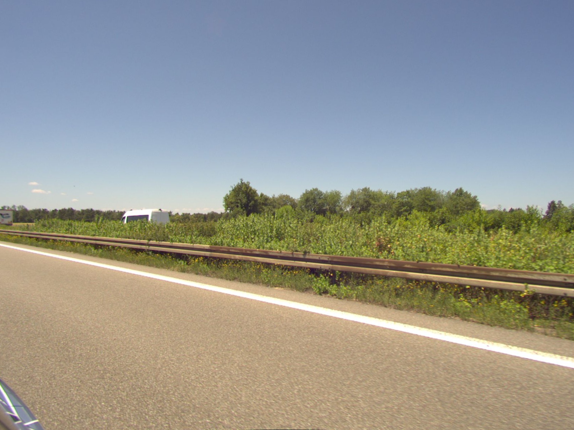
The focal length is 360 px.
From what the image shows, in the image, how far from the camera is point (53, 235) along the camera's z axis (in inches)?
731

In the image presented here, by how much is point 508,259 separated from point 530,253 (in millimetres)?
962

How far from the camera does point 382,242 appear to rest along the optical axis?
762cm

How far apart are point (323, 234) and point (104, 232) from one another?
13279 millimetres

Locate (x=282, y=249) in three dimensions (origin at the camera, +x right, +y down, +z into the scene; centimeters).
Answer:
(-10, 75, 806)

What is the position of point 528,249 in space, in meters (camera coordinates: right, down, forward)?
(4.35, 0.61, 6.47)

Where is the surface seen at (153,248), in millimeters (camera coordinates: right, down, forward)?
(-4373, 1082, 11739)

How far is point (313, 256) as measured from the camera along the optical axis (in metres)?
7.32

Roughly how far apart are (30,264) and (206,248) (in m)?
6.97

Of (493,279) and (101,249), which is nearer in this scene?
(493,279)

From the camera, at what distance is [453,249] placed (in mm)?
6216

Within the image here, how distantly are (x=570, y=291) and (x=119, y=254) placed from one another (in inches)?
509

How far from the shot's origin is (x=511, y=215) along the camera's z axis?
29995 mm

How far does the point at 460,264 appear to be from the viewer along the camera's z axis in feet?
18.6

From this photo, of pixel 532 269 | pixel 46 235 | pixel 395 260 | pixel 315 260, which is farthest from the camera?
pixel 46 235

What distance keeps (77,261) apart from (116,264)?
221cm

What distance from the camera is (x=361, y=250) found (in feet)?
24.1

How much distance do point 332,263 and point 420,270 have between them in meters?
1.79

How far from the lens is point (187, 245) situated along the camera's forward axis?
413 inches

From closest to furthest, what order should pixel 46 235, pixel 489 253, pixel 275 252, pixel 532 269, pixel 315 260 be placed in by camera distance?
pixel 532 269 < pixel 489 253 < pixel 315 260 < pixel 275 252 < pixel 46 235

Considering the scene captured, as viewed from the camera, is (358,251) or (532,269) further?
(358,251)

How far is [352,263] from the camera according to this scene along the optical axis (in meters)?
6.82

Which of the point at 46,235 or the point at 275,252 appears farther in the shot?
the point at 46,235
